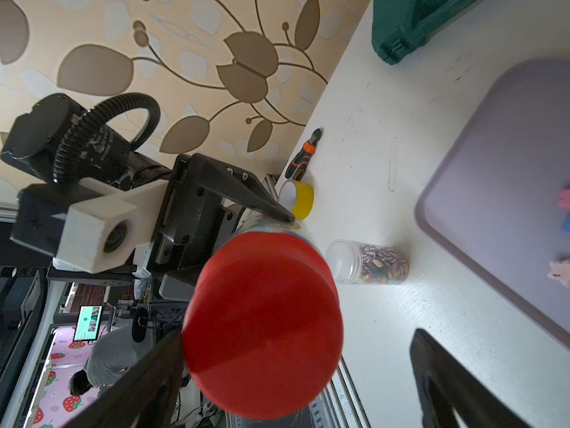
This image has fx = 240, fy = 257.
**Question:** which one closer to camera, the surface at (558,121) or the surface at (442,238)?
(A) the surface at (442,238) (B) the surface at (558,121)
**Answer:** B

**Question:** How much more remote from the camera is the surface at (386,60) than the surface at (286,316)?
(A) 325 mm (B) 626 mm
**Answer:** A

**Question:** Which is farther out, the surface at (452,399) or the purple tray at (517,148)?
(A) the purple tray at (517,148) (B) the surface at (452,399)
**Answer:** A

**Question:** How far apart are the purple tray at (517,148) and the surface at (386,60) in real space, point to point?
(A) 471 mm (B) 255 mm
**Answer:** B

